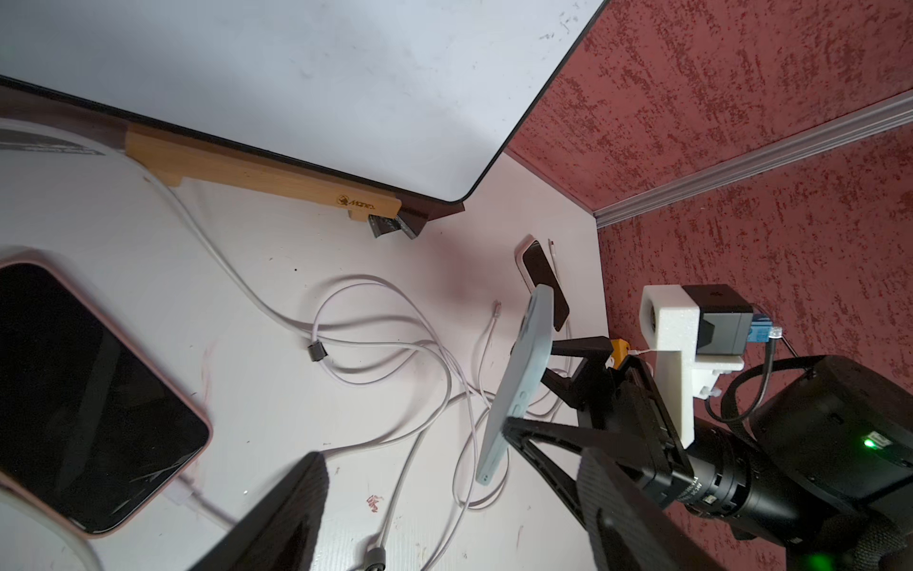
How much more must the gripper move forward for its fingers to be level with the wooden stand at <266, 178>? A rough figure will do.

Estimated 18 centimeters.

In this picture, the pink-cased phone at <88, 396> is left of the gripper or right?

For the pink-cased phone at <88, 396>, it's left.

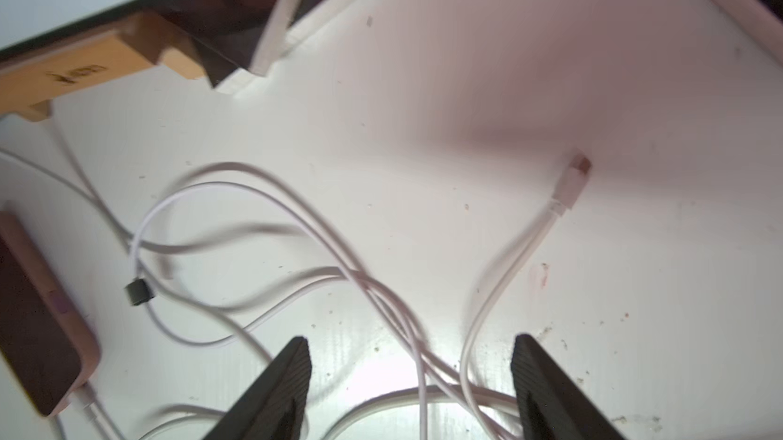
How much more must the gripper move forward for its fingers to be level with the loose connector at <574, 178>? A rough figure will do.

Estimated 8 centimeters.

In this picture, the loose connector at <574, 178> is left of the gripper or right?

For the loose connector at <574, 178>, it's right.

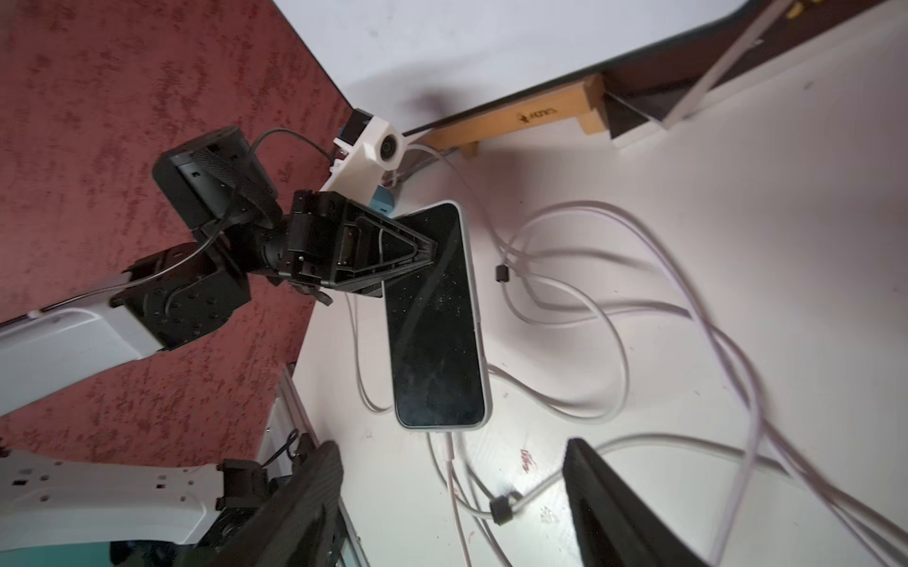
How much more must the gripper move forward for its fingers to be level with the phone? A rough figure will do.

Estimated 13 centimeters.

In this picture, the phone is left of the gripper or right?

For the phone, it's left.

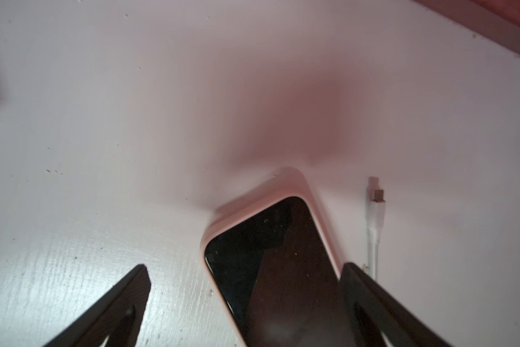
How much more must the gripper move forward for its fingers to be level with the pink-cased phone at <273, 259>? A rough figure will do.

Estimated 3 centimeters.

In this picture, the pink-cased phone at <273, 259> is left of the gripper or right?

For the pink-cased phone at <273, 259>, it's right.

